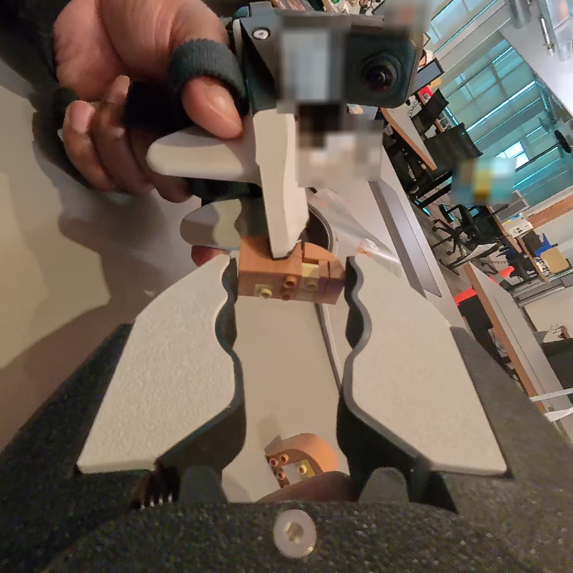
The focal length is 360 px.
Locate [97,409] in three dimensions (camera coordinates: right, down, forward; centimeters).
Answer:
(-3.7, 2.4, 7.1)

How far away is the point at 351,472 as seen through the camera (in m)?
0.172

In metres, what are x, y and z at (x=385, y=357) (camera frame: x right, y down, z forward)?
(0.023, 0.016, 0.083)

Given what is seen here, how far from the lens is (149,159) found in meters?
0.141

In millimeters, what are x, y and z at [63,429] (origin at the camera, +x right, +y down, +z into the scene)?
(-41, 26, 67)

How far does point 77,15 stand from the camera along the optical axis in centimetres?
18.2

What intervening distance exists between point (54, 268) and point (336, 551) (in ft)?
0.574

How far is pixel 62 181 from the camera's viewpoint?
198mm

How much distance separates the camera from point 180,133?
0.149 m

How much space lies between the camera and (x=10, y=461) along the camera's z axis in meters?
0.062

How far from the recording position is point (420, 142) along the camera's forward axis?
107.25 inches

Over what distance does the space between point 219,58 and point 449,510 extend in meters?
0.156

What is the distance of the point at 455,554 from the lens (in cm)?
4.8

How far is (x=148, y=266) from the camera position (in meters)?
0.212
